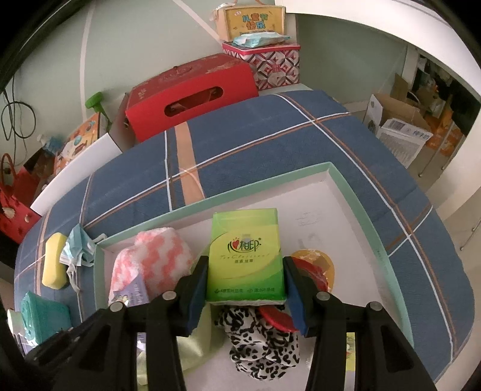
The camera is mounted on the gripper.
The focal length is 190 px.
the green tissue pack camera depth = 10.4 centimetres
the black-and-white spotted cloth camera depth = 10.4 centimetres
width (the green tissue pack) = 4.4 centimetres
